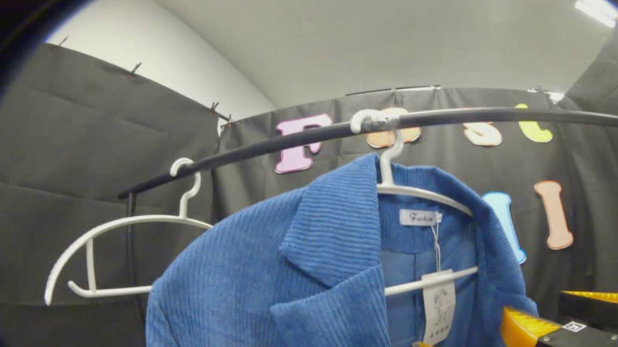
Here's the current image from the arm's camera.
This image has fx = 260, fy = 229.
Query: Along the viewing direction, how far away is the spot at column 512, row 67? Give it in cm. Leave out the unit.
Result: 188.4
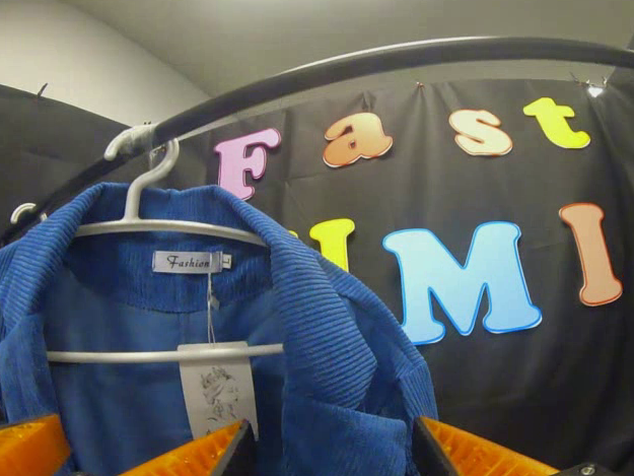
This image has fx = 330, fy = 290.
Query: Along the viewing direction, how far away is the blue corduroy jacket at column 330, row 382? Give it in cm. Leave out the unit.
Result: 16.3
